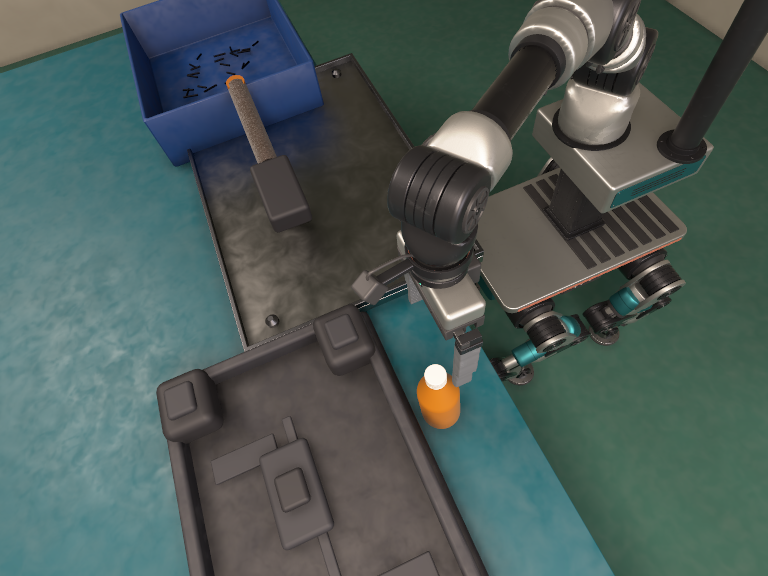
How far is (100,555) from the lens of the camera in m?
0.827

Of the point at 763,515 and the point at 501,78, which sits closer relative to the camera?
the point at 501,78

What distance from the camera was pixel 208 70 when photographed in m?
1.492

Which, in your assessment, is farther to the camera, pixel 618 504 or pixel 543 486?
pixel 618 504

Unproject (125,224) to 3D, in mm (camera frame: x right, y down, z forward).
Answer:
(-664, -163, 1214)

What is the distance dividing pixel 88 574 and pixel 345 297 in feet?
2.186

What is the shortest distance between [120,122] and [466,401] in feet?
4.273

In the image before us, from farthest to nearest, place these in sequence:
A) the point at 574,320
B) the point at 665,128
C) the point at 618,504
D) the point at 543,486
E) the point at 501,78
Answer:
the point at 618,504
the point at 574,320
the point at 665,128
the point at 543,486
the point at 501,78

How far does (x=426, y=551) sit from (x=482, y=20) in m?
2.785

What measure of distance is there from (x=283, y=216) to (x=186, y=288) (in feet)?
0.997

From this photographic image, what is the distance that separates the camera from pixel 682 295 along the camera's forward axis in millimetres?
1723

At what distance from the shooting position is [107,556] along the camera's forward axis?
0.825 meters

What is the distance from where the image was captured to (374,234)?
108.1cm

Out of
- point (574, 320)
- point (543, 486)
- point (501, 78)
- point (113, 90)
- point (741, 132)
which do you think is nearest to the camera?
point (501, 78)

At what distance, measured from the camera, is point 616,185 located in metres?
0.916

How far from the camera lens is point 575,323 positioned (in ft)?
4.245

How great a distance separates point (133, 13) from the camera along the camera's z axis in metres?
1.442

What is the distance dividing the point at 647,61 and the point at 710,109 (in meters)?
0.140

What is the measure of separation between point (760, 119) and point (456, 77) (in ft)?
4.562

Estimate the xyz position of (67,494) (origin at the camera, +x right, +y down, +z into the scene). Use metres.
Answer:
(-0.594, 0.388, 0.886)

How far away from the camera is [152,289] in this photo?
1.102 m

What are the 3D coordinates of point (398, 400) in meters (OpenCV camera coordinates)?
(0.026, 0.199, 0.834)

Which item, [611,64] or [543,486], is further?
[543,486]
